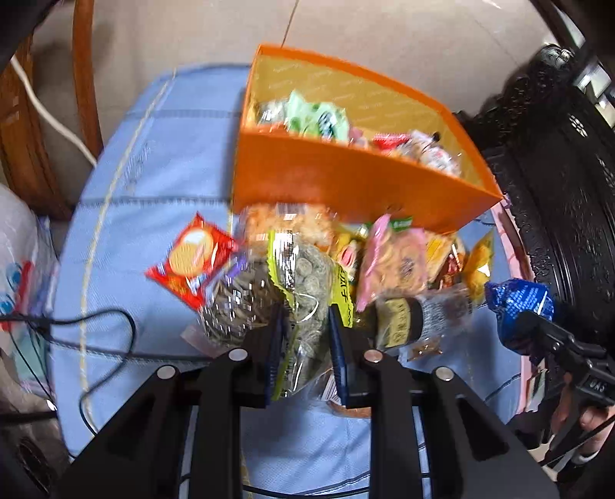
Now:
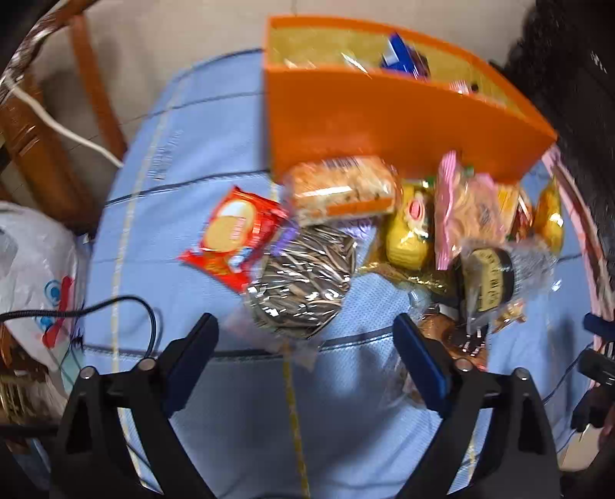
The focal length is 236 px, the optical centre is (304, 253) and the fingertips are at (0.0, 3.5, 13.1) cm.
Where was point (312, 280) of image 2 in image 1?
[254, 307]
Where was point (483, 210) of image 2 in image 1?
[407, 263]
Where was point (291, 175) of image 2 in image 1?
[247, 214]
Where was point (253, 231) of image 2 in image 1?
[210, 259]
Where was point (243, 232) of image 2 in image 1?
[201, 259]
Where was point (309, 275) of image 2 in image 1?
[252, 303]
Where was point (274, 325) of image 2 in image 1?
[221, 339]
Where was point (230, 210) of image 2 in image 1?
[192, 238]
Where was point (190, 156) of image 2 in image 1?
[161, 171]
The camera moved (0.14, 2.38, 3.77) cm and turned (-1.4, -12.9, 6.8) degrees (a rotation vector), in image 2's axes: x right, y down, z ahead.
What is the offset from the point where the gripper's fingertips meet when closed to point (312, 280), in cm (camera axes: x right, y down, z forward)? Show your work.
In image 1: (254, 307)
Lens distortion: too large to triangulate
Depth: about 15.0 cm
Right of the camera = (x - centre x) * depth / focal length = (312 - 304) * 15.0 / 236 = 0.5 cm
Down from the camera = (y - centre y) * depth / focal length = (280 - 253) * 15.0 / 236 = 1.7 cm
From the fingertips = (right, down, depth) - fingertips = (0.5, 1.7, 15.0) - (0.0, 3.5, 13.1) = (0.5, -1.8, 1.9) cm
Would closing now pinch that exact spot? no
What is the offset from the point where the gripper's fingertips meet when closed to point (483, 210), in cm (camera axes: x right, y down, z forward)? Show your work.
In image 1: (407, 263)
Lens distortion: too large to triangulate
Depth: about 13.9 cm
Right of the camera: about 13.6 cm
Down from the camera: about -3.3 cm
From the fingertips = (right, down, depth) - fingertips = (13.6, -3.3, 13.9) - (0.0, 3.5, 13.1) = (13.6, -6.8, 0.8) cm
Would closing now pinch that exact spot? no
